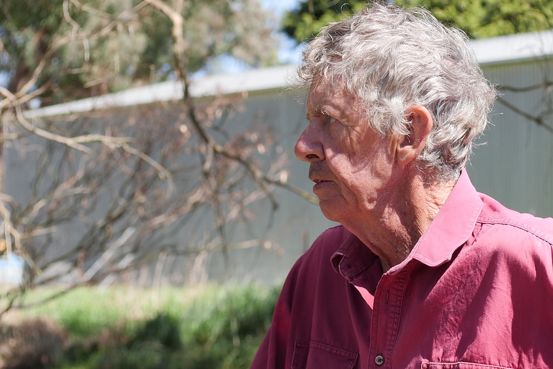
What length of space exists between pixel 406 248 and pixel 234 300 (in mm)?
4931

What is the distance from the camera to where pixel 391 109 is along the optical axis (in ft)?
4.65

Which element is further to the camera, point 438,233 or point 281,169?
point 281,169

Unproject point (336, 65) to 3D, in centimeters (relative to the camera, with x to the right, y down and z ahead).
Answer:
(14, -28, 146)

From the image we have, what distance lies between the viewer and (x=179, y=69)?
3.96 meters

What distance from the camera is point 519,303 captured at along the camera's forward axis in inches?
48.5

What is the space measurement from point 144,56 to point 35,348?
5240 mm

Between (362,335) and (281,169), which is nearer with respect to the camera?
(362,335)

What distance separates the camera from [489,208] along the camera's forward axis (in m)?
1.41

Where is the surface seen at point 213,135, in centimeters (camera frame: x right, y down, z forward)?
(-86, -67, 844)

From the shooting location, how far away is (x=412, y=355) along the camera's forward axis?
4.35 ft

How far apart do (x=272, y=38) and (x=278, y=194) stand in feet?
29.4

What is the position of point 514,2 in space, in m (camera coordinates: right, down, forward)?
(1.51, -1.16, 3.92)

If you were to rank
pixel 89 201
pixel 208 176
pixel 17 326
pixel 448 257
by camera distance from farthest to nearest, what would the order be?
1. pixel 89 201
2. pixel 17 326
3. pixel 208 176
4. pixel 448 257

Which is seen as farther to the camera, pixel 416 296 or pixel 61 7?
pixel 61 7

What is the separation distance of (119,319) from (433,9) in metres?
4.41

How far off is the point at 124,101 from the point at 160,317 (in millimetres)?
3336

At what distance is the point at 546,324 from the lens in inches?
47.8

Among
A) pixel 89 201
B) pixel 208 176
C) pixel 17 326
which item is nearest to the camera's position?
pixel 208 176

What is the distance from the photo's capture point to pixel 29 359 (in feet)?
18.3

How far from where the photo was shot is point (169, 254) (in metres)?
8.57

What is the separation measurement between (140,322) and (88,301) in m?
1.51

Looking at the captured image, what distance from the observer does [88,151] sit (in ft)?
14.6
